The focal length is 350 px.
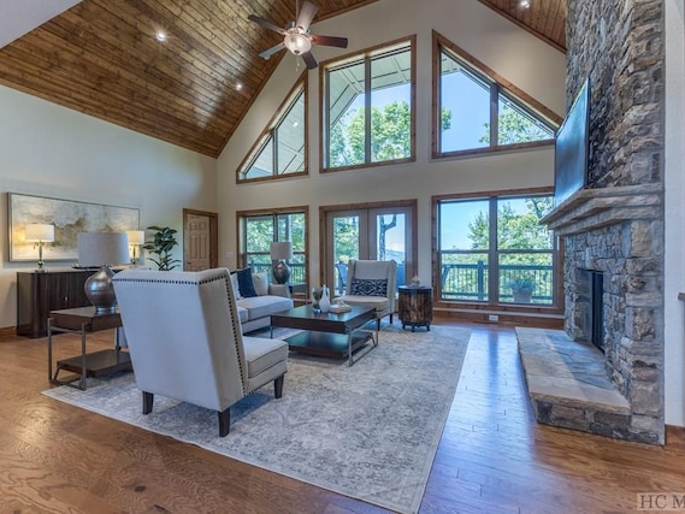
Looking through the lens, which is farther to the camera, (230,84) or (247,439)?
(230,84)

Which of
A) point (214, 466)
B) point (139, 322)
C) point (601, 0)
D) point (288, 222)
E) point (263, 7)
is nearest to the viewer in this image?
point (214, 466)

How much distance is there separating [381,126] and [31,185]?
5720 mm

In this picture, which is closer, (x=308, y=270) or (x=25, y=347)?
(x=25, y=347)

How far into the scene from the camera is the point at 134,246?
20.6 ft

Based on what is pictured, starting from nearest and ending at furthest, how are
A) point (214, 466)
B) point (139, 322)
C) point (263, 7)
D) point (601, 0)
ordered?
point (214, 466) < point (139, 322) < point (601, 0) < point (263, 7)

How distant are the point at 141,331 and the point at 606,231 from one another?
3330mm

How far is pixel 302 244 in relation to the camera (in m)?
7.39

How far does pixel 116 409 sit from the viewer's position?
8.11 feet

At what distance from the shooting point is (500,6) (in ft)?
18.1

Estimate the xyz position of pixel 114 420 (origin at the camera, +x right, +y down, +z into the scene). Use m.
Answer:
(-1.54, 1.11, 2.32)

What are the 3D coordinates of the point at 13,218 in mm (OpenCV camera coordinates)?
(-4563, -534, 4698)

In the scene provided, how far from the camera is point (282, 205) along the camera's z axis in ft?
24.6

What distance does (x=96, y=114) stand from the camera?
5.74m

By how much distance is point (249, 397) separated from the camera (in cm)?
269

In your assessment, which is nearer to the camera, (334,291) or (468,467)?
(468,467)

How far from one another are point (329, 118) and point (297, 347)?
203 inches

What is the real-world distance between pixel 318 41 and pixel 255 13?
2.63 m

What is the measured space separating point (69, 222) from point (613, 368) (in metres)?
6.89

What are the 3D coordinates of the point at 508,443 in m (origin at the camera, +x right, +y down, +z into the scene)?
(0.97, 1.09, 2.09)

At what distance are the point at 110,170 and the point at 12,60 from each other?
187 cm

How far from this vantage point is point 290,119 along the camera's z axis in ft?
25.0

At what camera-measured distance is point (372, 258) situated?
676 centimetres
